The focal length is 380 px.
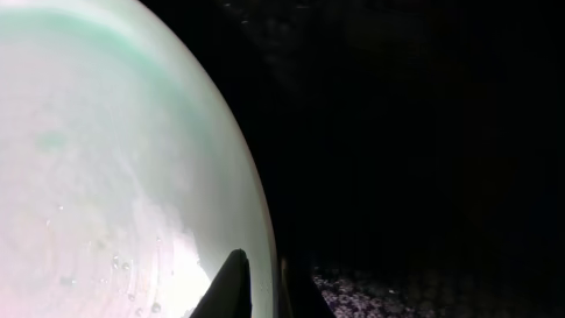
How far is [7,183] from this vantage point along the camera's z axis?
0.394 feet

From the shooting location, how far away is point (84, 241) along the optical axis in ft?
0.388

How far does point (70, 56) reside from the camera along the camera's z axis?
0.114 metres

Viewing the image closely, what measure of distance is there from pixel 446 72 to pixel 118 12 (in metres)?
0.096

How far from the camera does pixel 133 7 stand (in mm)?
109

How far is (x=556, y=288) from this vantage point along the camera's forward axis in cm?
10.3

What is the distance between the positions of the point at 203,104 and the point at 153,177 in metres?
0.027

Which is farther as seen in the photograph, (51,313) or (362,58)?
(51,313)

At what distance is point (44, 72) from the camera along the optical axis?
116 millimetres

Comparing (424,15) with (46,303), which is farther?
(46,303)

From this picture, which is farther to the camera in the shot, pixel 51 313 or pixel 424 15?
pixel 51 313

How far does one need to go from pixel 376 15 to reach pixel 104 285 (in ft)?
0.378

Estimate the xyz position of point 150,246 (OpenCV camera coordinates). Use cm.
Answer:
(-4.1, 2.7, 11.5)

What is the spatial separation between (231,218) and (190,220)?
1.3 centimetres

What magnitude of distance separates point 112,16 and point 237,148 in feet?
0.185

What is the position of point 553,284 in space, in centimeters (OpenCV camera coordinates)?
(6.9, 3.2, 10.3)

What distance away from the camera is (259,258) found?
0.356ft

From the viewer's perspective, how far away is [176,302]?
115 millimetres

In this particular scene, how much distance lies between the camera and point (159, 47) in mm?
109

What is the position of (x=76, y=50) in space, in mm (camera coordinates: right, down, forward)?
(-65, -34, 114)
